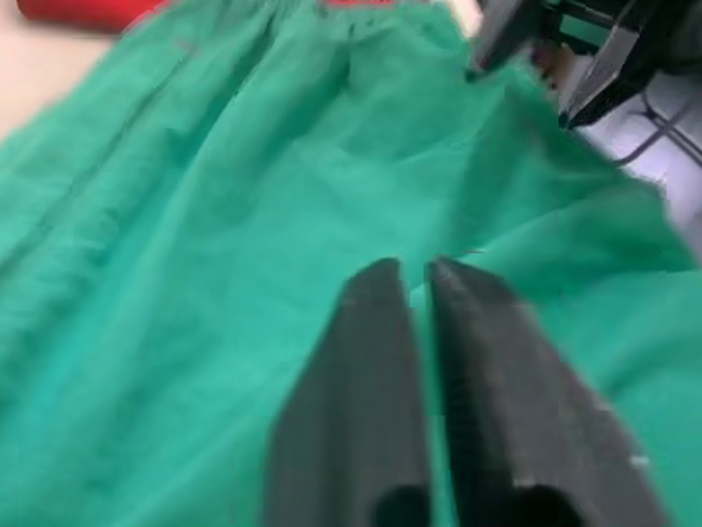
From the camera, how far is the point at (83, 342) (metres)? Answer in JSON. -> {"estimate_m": 0.156}
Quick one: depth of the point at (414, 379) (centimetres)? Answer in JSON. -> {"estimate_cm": 6.9}
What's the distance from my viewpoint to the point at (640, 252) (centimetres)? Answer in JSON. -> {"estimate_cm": 21.5}
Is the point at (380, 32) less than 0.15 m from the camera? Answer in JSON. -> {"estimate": false}
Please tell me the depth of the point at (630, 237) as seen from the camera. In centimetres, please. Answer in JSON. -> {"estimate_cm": 21.5}
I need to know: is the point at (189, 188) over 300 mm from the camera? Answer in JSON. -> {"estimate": false}
